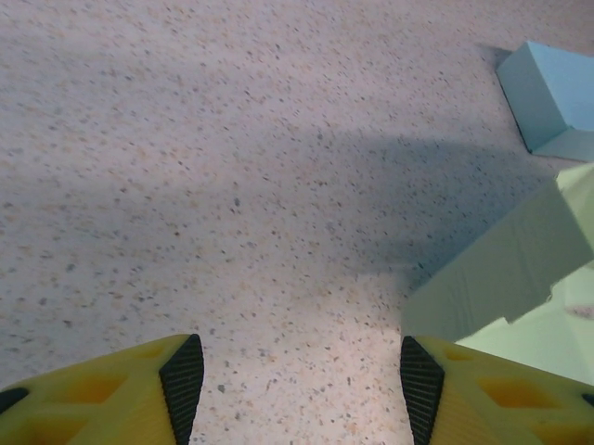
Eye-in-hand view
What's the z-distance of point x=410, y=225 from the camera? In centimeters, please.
~26.7 cm.
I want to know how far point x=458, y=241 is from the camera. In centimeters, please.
~27.8 cm.
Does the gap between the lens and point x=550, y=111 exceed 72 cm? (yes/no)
No.
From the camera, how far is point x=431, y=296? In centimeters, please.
~20.5 cm.
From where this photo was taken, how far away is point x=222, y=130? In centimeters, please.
~23.9 cm.
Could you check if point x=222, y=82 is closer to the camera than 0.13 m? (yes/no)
No.
